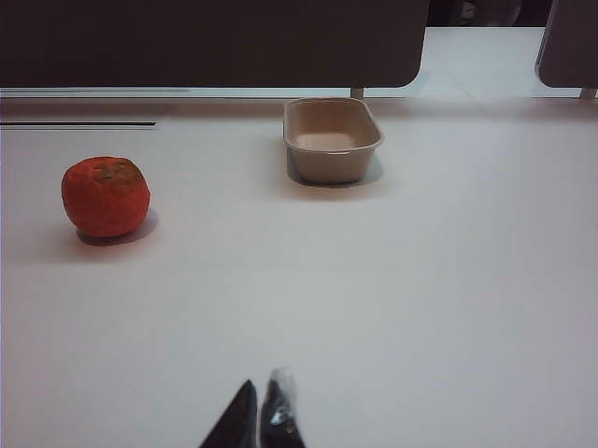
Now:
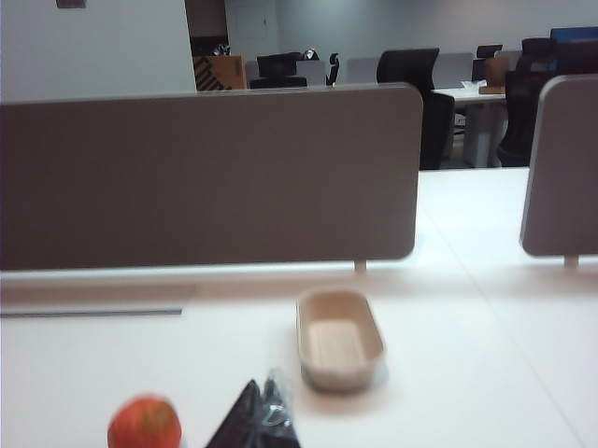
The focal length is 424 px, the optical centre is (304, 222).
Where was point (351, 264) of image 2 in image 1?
[347, 91]
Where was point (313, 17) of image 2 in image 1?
out of view
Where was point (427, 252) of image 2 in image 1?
[432, 86]
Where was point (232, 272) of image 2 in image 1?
[214, 96]
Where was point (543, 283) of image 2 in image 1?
[556, 110]
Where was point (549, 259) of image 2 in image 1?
[565, 91]
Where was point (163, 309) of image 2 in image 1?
[135, 121]
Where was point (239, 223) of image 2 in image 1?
[221, 28]
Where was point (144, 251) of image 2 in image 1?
[113, 62]
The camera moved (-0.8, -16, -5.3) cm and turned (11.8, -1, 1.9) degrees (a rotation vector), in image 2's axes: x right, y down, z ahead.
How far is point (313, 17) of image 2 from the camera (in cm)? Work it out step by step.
In image 1: out of view, so can't triangulate
Estimated depth ≈ 442.0 cm
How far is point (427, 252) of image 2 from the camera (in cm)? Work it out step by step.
In image 1: (432, 86)
Lens distortion: small
Corrected for the turn = (432, 86) rotated by (-11.8, 1, -1.9) degrees = (431, 173)
Parallax in y = 173 − 252 = -79 px
Pixels from centre = 173 − 222 = -49 px
Depth = (focal length × move down − pixels from centre × move ahead) / parallax = (424 × (-16) − (-49) × (-5.3)) / (-79) = (-6784 − 259.7) / (-79) = -7043.7 / (-79) = 89.2 cm
